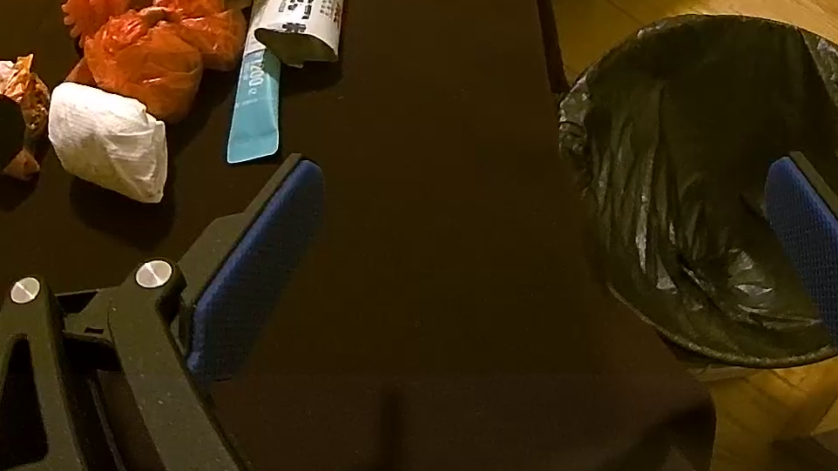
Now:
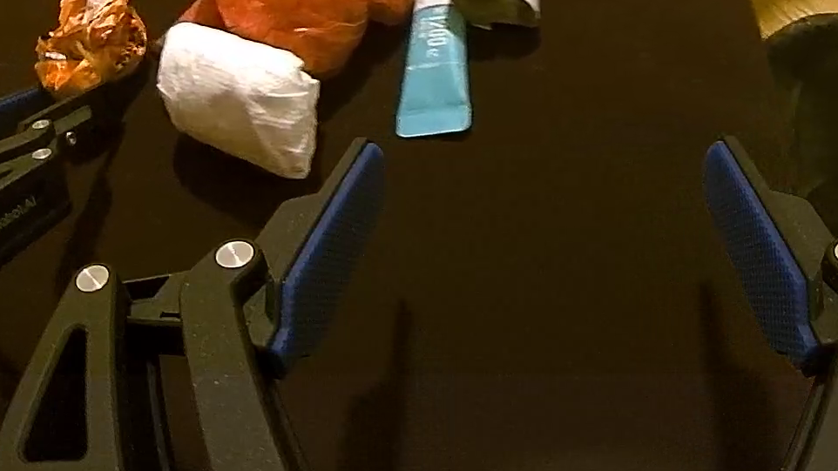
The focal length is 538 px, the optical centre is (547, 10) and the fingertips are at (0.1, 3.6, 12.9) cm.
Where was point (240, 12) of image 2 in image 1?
[103, 70]
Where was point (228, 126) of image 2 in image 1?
[97, 163]
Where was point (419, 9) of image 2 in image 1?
[245, 54]
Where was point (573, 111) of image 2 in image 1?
[365, 133]
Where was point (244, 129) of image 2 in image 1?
[107, 164]
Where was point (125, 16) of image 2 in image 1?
[31, 83]
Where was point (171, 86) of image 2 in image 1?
[56, 135]
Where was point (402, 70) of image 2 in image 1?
[231, 107]
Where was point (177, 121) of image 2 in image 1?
[64, 163]
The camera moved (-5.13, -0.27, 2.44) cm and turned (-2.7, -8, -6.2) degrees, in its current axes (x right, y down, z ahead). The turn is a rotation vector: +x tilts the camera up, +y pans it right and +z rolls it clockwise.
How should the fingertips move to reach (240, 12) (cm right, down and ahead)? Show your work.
Match in image 1: (103, 70)
Lens distortion: too large to triangulate
Depth by eye: about 15.1 cm
Right of the camera: about -9.7 cm
Down from the camera: about 0.1 cm
Offset = (right, down, depth) - fingertips = (-9.7, 0.1, 15.1) - (0.1, 3.6, 12.9) = (-9.8, -3.5, 2.2) cm
Between the fingers? no
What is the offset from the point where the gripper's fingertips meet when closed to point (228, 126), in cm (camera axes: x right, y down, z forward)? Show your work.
Match in image 1: (97, 163)
Lens distortion: too large to triangulate
Depth by eye: about 13.1 cm
Right of the camera: about -9.1 cm
Down from the camera: about 3.3 cm
Offset = (right, down, depth) - fingertips = (-9.1, 3.3, 13.1) - (0.1, 3.6, 12.9) = (-9.2, -0.3, 0.2) cm
Between the fingers? no
